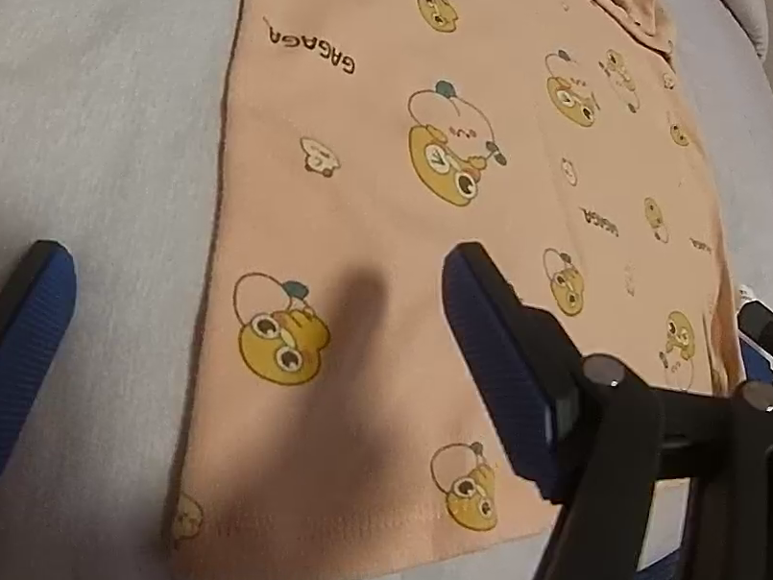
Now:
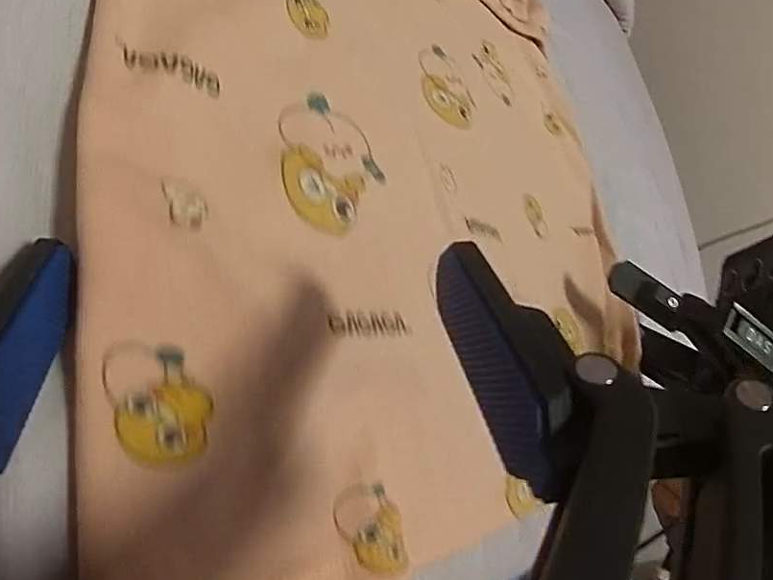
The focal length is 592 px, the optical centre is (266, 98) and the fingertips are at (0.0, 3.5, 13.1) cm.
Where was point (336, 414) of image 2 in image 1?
[443, 367]
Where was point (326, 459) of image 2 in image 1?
[428, 410]
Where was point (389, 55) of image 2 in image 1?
[515, 54]
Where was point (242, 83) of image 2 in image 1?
[375, 65]
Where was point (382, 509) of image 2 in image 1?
[478, 466]
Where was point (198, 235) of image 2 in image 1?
[331, 185]
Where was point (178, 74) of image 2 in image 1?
[317, 52]
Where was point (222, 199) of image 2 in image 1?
[353, 158]
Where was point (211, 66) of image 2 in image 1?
[347, 49]
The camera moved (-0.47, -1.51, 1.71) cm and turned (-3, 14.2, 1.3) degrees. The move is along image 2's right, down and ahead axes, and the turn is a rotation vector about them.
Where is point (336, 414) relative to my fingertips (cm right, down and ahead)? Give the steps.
In image 1: (443, 367)
Lens distortion: large, but it has little effect on this depth
Corrected for the turn = (443, 367) rotated by (3, -14.2, -1.3) degrees = (294, 318)
Shift in y = 318 - 414 = -96 px
Pixels from centre = 318 - 98 = 220 px
Depth = (focal length * move down - pixels from centre * move ahead) / shift = (592 * (-1.51) - 220 * 1.71) / (-96) = (-893.92 - 376.2) / (-96) = -1270.12 / (-96) = 13.2 cm
Right of the camera ≈ 1.7 cm
Down from the camera ≈ 7.9 cm
From the fingertips = (right, down, depth) - fingertips = (1.7, 7.9, 13.2) - (0.0, 3.5, 13.1) = (1.7, 4.4, 0.1) cm
If I closed now, would that point be between the fingertips? no
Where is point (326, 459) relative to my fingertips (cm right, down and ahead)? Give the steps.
In image 1: (428, 410)
Lens distortion: too large to triangulate
Depth by eye ≈ 11.4 cm
Right of the camera ≈ 1.3 cm
Down from the camera ≈ 8.1 cm
From the fingertips = (right, down, depth) - fingertips = (1.3, 8.1, 11.4) - (0.0, 3.5, 13.1) = (1.3, 4.6, -1.7) cm
If I closed now, would that point be between the fingertips? no
